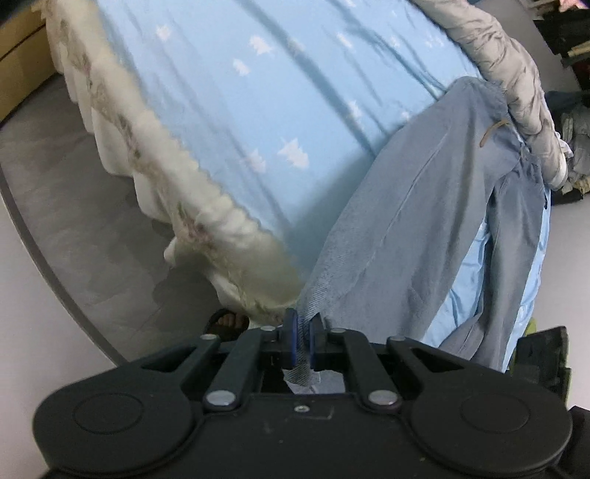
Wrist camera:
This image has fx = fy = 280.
point (x=319, y=229) distance from viewpoint:
30.0cm
depth at point (x=144, y=327):
67.5cm
distance between point (x=500, y=85) and point (x=471, y=278):
70.8cm
point (x=288, y=269) depth:
29.0cm
depth reading for point (x=324, y=123):
31.4cm
camera range to point (x=500, y=85):
59.5cm
camera-to-point (x=224, y=157) distance:
26.3cm
